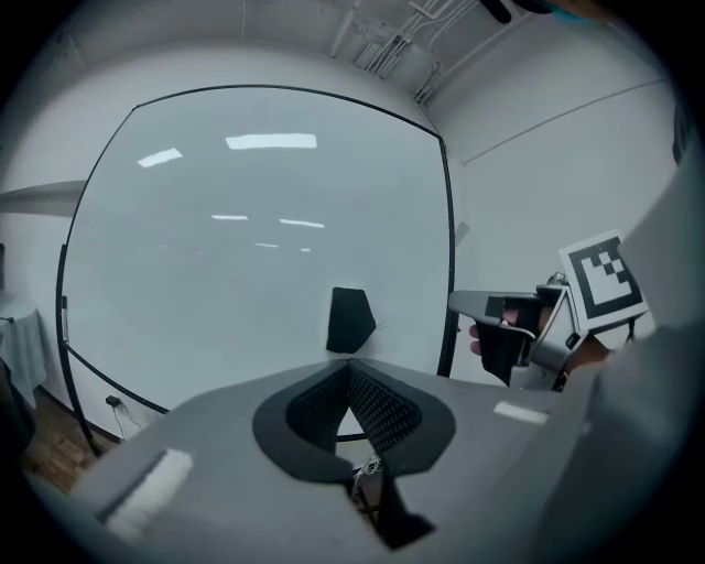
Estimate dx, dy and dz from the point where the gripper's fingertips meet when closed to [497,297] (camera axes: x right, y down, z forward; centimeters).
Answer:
(11.7, -3.8, 0.5)

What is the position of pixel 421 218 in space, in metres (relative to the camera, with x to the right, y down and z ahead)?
(0.170, -0.148, 0.371)

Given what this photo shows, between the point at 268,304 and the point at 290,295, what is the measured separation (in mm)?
41

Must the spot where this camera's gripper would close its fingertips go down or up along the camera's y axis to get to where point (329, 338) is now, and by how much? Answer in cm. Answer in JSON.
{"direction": "down", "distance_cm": 4.7}

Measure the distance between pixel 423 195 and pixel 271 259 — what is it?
1.267 feet

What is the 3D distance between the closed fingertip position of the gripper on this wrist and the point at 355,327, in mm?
172

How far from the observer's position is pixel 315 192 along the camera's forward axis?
0.304m

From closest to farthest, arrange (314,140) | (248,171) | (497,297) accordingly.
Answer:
(497,297) < (248,171) < (314,140)

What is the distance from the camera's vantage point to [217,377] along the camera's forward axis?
0.228m

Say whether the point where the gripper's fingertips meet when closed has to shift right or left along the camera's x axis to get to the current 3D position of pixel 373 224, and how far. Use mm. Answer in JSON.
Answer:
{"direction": "right", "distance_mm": 40}

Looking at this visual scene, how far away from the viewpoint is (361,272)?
12.55 inches

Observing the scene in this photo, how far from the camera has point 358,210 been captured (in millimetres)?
327

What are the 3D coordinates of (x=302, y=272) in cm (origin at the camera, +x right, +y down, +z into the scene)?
(-8.6, -1.2, 28.8)

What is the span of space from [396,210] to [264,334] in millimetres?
365

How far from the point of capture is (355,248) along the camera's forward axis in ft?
1.045

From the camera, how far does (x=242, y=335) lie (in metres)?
0.251

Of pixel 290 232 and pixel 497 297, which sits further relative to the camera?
pixel 290 232

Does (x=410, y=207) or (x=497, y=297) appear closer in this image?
(x=497, y=297)

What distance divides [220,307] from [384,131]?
0.576 metres

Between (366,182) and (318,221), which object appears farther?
(366,182)

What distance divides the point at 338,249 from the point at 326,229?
0.044 metres

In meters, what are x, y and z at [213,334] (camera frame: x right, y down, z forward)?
(-0.243, 0.097, 0.236)

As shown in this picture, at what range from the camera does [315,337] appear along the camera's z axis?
0.285 m

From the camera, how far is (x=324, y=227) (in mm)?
305

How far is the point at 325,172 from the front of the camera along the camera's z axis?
0.313m

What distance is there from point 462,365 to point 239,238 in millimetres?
1110

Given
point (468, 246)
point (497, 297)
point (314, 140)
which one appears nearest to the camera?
point (497, 297)
